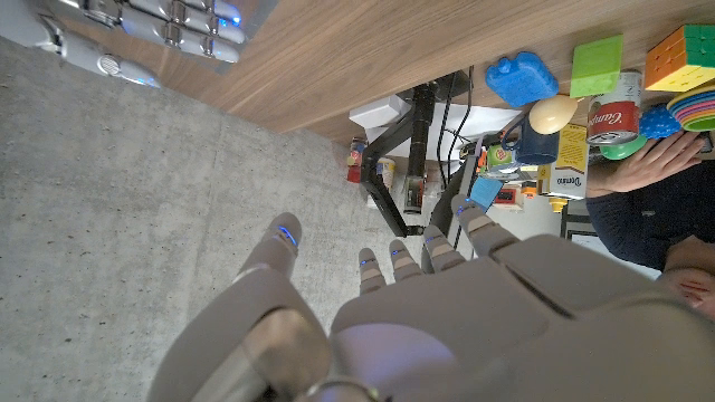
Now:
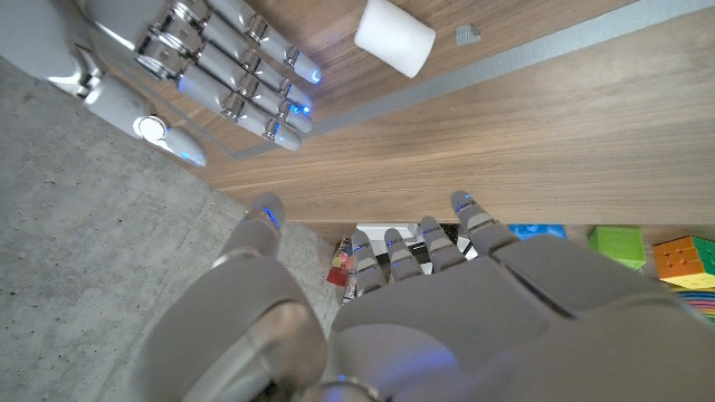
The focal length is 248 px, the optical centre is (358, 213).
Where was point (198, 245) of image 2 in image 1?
[227, 163]
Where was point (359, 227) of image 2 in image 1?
[351, 117]
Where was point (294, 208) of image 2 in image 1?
[289, 113]
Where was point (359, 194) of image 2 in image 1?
[328, 79]
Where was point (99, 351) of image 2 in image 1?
[185, 243]
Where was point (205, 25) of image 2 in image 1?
out of view
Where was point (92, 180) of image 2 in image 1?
[131, 122]
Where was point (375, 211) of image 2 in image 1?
[350, 94]
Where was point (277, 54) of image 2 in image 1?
out of view
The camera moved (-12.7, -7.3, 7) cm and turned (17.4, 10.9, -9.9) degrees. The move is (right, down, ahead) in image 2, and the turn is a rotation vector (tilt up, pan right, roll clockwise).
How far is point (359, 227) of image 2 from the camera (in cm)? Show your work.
Match in image 1: (351, 117)
Lens distortion: small, but non-square pixels can throw off triangulation
Depth by eye ~ 62.0 cm
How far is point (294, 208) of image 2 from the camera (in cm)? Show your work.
Match in image 1: (289, 113)
Lens distortion: small, but non-square pixels can throw off triangulation
Depth by eye ~ 60.7 cm
